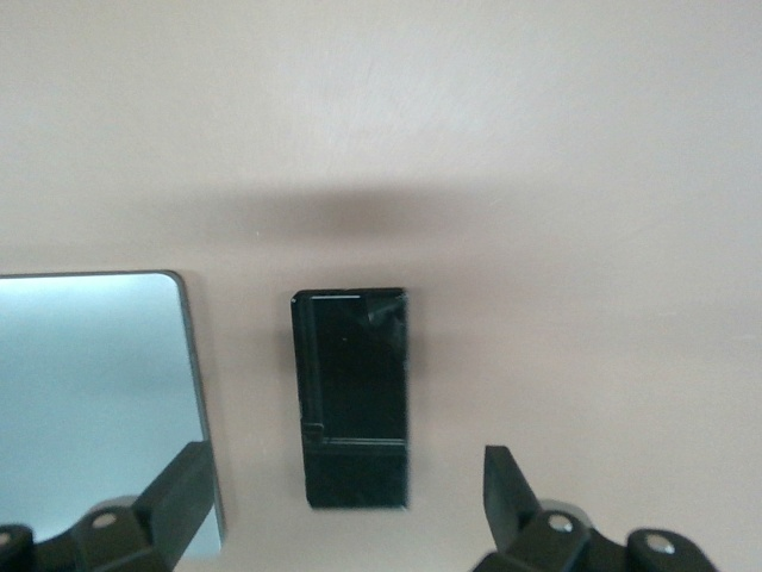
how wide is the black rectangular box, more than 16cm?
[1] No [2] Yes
[1]
